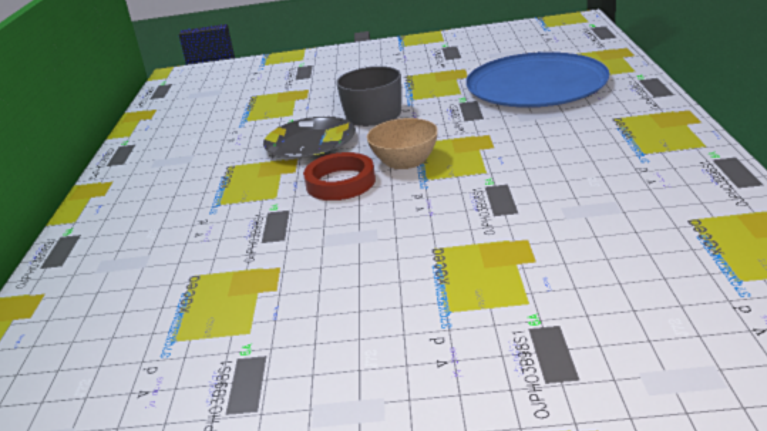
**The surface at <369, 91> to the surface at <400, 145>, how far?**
11.9 centimeters

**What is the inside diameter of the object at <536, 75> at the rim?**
23.4 centimeters

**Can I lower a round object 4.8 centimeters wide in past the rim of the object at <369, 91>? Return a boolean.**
true

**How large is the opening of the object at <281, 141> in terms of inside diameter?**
14.7 centimeters

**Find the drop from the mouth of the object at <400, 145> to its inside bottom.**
4.1 centimeters

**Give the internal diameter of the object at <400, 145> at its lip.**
10.0 centimeters

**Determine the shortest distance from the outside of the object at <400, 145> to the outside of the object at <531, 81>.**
15.8 centimeters

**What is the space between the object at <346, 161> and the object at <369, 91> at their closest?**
13.7 centimeters

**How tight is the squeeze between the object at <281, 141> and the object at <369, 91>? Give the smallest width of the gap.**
0.9 centimeters

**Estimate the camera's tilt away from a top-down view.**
59°

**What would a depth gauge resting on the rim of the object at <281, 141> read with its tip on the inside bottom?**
1.1 centimeters

